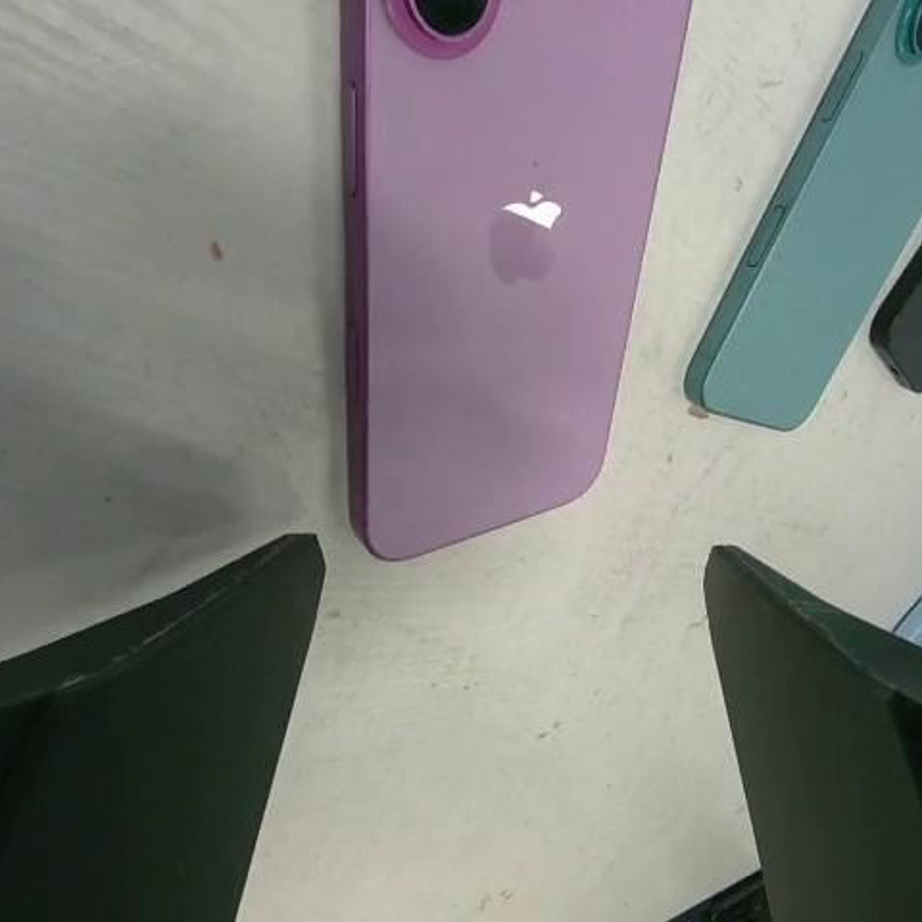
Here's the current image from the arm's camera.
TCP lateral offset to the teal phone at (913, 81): 0.107 metres right
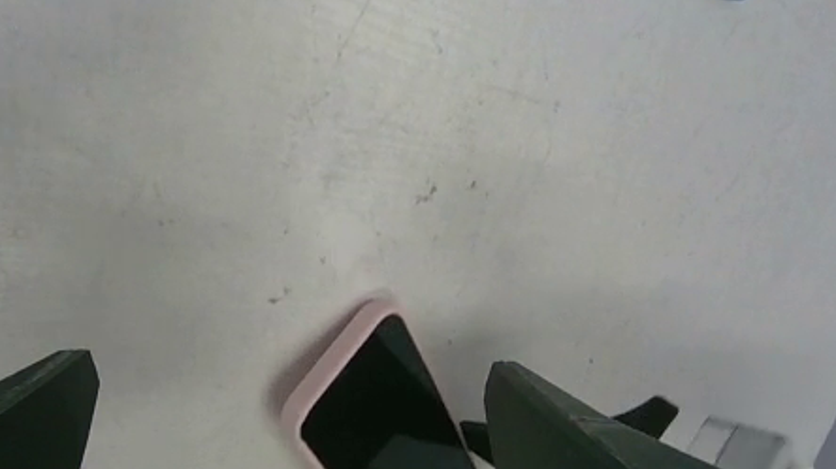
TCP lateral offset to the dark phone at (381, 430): 0.035 metres right
